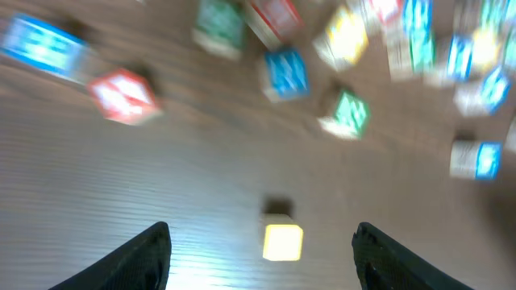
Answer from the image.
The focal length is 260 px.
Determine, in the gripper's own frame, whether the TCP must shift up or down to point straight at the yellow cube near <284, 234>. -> To aim directly at the yellow cube near <284, 234>, the end effector must shift, in its own frame, down.
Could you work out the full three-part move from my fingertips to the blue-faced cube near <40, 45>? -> 14.9 cm left, 5.6 cm up and 11.7 cm forward, relative to the hand.
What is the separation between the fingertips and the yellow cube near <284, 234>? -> I'd put it at 13.8 cm.
